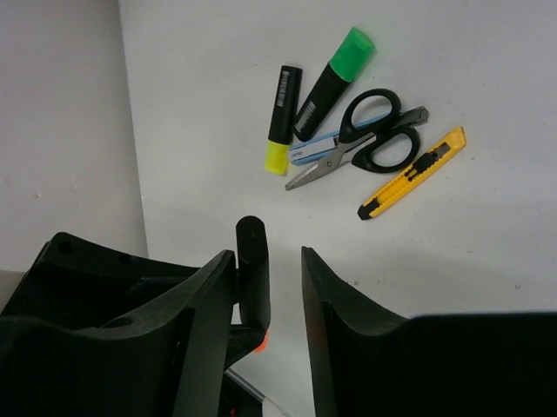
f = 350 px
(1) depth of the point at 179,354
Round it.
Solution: 7cm
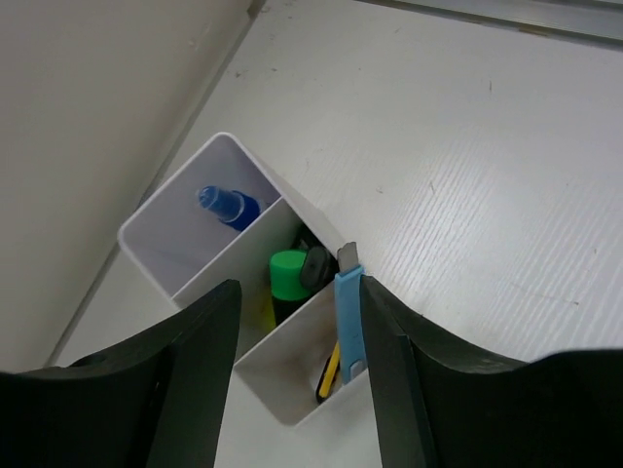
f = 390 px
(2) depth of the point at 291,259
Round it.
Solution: 23cm
